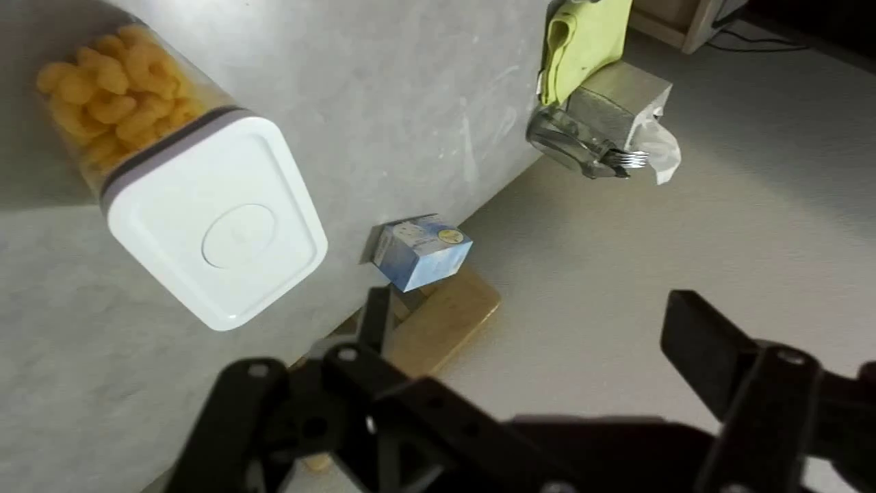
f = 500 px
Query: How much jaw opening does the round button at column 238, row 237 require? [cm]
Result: 5.0
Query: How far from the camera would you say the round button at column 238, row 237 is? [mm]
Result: 320
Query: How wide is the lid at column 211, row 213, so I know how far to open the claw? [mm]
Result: 104
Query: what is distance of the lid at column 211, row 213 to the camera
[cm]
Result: 29.5
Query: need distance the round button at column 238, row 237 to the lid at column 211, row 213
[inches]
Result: 1.2
